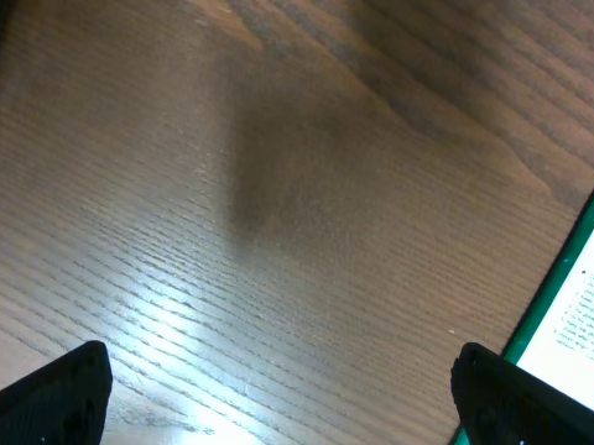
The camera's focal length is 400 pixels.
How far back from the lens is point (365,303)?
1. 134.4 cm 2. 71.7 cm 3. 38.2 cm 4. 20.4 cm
4
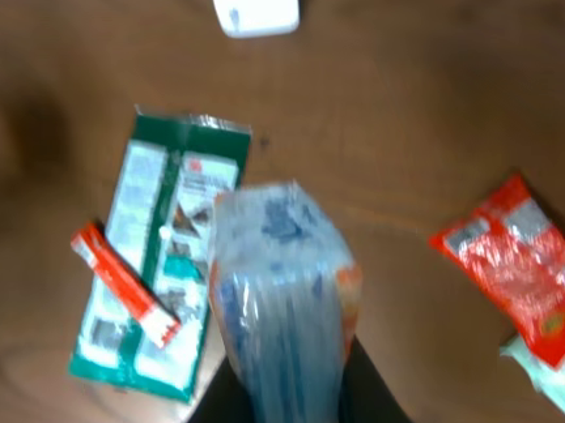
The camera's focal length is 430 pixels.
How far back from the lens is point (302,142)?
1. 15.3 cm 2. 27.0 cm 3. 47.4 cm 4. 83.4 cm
3
